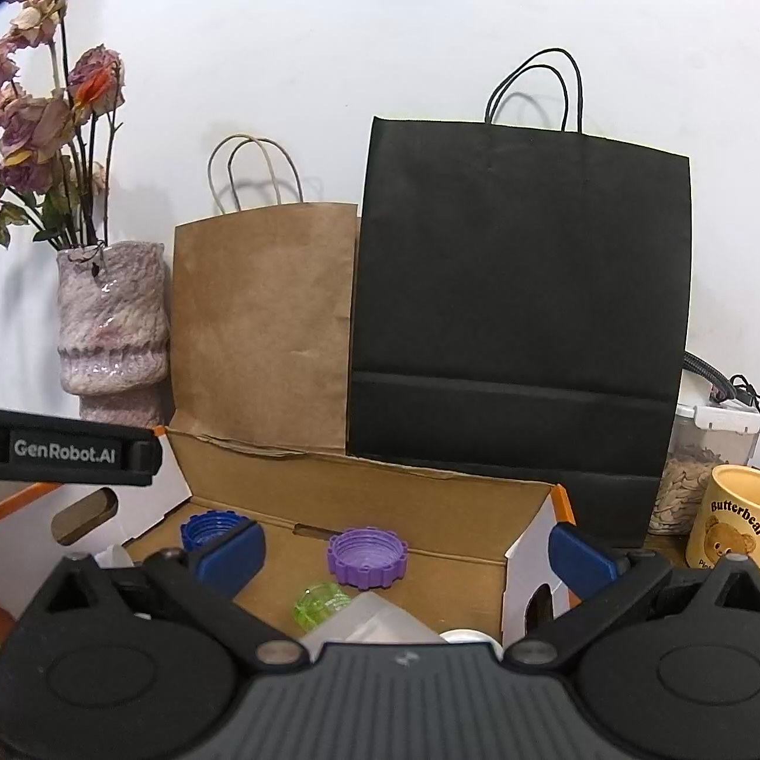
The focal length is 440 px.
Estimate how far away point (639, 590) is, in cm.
7.1
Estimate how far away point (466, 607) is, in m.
0.262
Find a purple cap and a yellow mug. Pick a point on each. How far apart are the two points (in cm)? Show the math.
Purple cap: at (366, 558), depth ≈ 27.5 cm
Yellow mug: at (750, 513), depth ≈ 23.8 cm
Offset across the image ≈ 27.7 cm
Depth offset = 27.5 − 23.8 = 3.7 cm
Distance = √(offset across the image² + depth offset²) = √(27.7² + 3.7²) = 27.9 cm
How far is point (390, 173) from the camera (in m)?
0.283
